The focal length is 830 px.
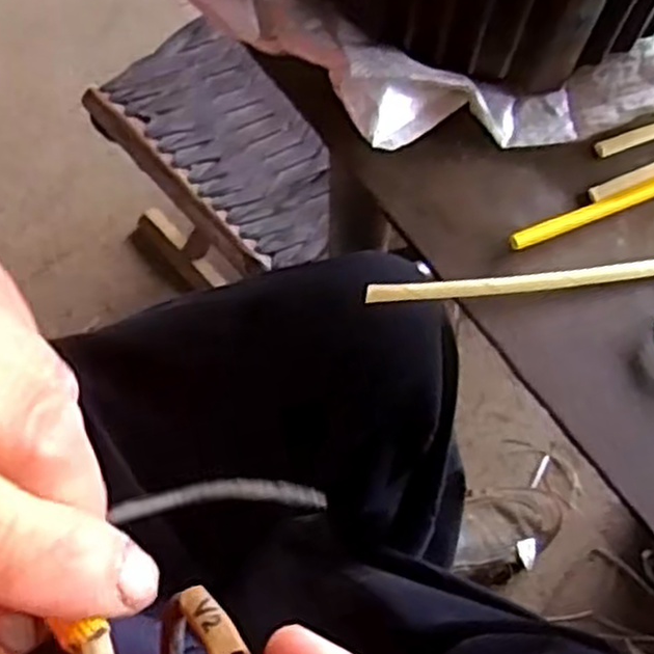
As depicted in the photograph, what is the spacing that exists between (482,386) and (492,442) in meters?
0.07

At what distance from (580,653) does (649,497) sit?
0.23 metres

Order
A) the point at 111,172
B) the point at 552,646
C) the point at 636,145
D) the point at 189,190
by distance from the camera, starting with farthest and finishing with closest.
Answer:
the point at 111,172, the point at 189,190, the point at 552,646, the point at 636,145

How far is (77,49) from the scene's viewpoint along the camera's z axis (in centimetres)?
114.1

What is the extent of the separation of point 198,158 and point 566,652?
1.683 ft

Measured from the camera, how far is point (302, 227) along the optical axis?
0.75m

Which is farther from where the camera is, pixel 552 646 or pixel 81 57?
pixel 81 57

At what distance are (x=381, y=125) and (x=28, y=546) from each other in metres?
0.23

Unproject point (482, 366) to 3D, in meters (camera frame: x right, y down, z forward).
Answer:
(0.187, 0.048, 1.001)

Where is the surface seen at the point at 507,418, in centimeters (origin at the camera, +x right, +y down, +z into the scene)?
(21.4, 10.9, 98.7)

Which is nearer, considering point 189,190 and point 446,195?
point 446,195

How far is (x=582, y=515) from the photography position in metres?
0.94

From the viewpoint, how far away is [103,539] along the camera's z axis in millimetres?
152

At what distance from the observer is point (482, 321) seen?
1.078ft

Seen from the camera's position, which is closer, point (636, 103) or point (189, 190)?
point (636, 103)

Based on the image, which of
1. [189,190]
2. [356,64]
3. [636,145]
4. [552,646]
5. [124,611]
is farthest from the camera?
[189,190]

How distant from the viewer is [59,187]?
110.5 cm

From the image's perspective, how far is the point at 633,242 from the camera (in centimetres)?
33.9

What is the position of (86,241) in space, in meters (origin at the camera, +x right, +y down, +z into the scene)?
(-0.305, -0.109, 1.041)

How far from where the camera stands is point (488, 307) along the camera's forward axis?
1.079 feet

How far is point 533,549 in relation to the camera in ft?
2.91

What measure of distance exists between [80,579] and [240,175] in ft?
2.11

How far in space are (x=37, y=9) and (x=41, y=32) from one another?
3.2cm
